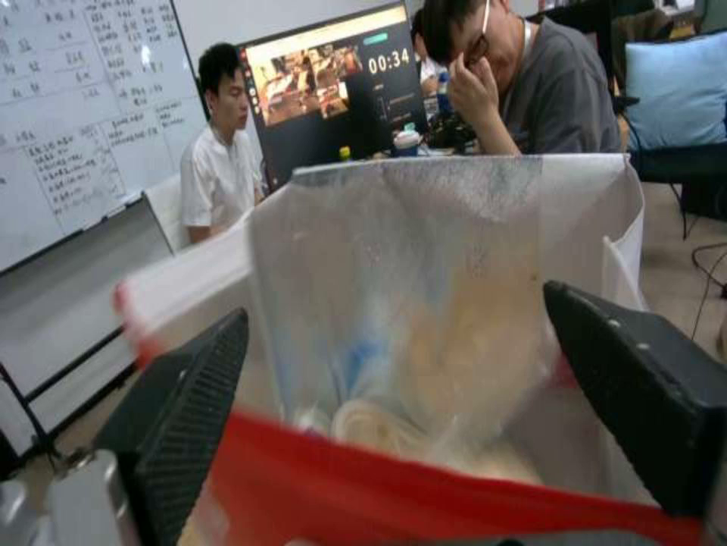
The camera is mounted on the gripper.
Who's closer to the camera, the spot at (x=220, y=176) or the spot at (x=653, y=142)?
Answer:
spot at (x=220, y=176)
In this picture, how far from the camera is the spot at (x=42, y=266) (meters)? Digits only.
Answer:
1.98
What's the distance from my viewpoint to the spot at (x=236, y=92) (meters)? Digits only.
Answer:
1.56
Determine whether the spot at (x=258, y=78) is positioned farther from the camera than the spot at (x=45, y=313). Write 1 for yes and 0 for no.
Answer:
0
